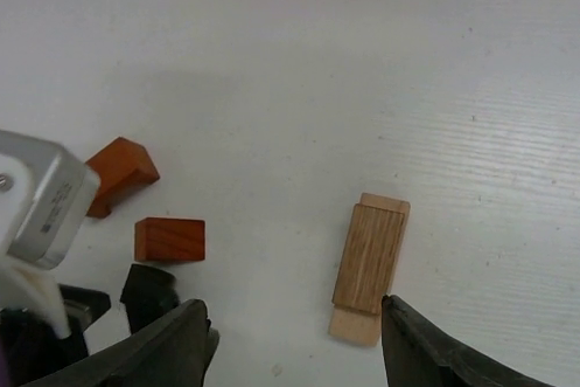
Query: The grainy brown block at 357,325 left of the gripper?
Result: Nope
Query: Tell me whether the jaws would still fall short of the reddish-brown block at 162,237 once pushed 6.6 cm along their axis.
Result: Yep
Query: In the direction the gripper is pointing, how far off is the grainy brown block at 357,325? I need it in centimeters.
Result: 6.0
